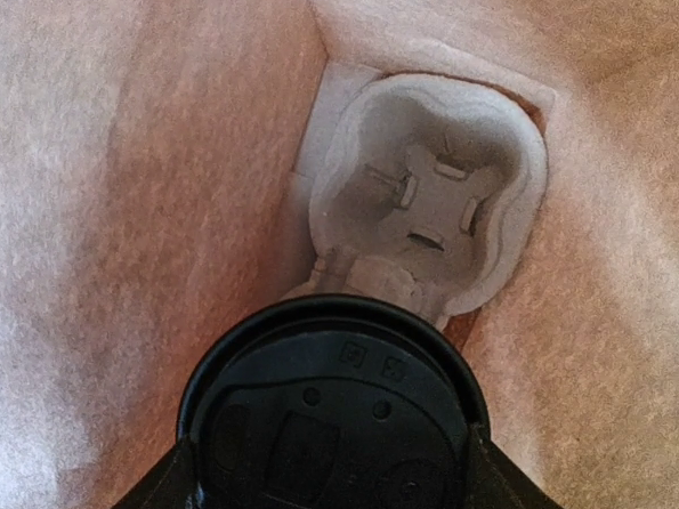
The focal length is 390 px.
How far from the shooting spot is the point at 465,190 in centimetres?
21.3

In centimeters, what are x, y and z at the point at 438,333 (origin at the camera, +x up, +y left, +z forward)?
(-2.0, -2.5, 9.5)

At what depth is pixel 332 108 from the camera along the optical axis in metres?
0.216

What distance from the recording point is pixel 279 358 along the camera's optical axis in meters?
0.088

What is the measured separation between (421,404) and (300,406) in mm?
28

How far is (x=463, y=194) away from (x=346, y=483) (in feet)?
0.569

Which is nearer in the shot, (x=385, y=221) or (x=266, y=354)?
(x=266, y=354)

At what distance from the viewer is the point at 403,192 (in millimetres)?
215

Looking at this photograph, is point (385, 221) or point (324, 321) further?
point (385, 221)

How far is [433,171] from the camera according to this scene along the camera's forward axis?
21.4 centimetres

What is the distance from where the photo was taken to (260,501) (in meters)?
0.077

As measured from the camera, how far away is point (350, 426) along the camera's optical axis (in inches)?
3.27

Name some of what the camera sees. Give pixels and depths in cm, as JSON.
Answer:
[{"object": "pale moulded pulp cup carrier", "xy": [427, 205], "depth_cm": 21.5}, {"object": "takeout coffee cup", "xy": [330, 426], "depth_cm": 8.3}]

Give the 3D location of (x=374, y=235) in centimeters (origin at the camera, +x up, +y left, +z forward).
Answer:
(1.0, -1.9, 21.4)

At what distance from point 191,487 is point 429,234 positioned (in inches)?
6.95

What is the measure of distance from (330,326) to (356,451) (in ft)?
0.097

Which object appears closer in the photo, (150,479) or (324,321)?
(150,479)

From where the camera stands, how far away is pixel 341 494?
0.256 ft
